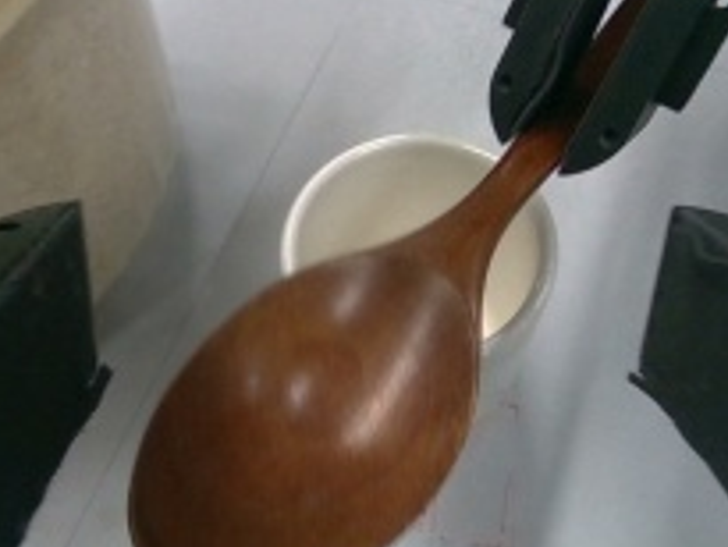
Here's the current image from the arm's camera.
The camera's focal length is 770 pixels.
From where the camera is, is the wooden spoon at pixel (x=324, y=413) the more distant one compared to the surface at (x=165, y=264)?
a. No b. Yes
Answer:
a
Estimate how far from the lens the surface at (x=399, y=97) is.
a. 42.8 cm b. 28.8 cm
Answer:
b
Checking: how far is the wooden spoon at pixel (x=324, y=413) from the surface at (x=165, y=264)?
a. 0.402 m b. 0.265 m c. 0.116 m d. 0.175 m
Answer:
d
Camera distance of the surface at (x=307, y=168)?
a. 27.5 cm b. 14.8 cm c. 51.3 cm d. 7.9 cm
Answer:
a
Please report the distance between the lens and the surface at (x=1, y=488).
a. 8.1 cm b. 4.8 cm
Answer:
a
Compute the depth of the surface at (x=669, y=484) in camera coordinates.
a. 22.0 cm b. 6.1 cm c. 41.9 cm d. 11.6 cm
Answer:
a
